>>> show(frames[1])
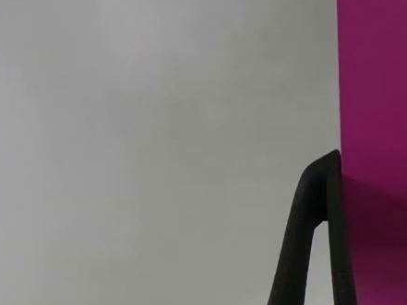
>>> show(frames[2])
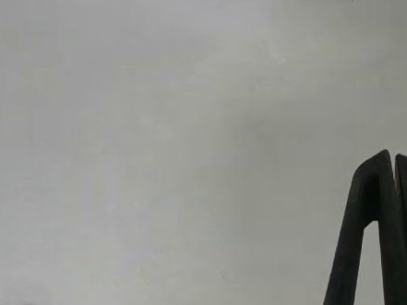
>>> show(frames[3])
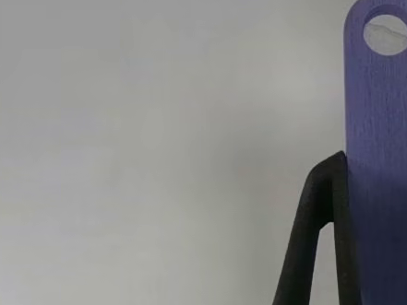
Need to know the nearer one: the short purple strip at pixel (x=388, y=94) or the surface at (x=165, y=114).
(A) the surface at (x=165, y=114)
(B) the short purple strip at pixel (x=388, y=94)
B
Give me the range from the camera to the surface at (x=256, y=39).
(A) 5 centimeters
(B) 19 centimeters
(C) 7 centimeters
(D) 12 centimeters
B
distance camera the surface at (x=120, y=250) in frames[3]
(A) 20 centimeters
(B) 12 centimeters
A
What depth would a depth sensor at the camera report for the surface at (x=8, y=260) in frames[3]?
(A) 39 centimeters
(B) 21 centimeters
B
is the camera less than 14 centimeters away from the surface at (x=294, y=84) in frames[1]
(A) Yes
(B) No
B
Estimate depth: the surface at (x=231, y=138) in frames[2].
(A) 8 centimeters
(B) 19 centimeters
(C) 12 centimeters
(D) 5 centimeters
B
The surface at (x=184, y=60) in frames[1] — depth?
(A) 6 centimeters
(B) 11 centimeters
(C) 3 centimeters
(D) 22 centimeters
D
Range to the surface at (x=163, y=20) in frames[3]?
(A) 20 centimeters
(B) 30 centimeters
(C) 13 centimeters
A
